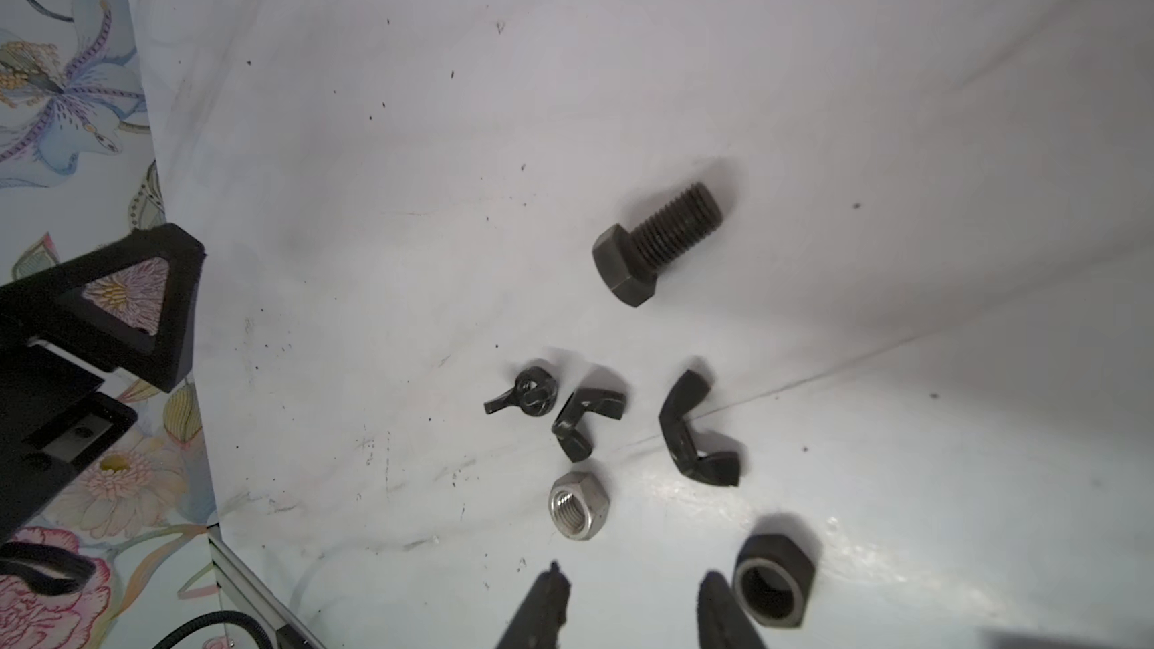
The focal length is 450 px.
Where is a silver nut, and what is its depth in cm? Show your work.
Position in the image: (579, 505)
Opposite edges: (553, 522), (604, 488)
Size in pixels = sqrt((604 - 553)^2 + (522 - 488)^2) = 61 px
True size: about 2.6 cm
Distance from the camera = focal length * true size / size in pixels = 450 * 2.6 / 61 = 19.2 cm
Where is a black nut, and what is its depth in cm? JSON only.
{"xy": [773, 581], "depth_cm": 14.3}
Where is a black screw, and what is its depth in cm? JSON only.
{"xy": [656, 243], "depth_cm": 14.0}
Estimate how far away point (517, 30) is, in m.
0.18
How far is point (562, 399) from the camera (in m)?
0.20
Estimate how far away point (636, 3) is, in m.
0.15
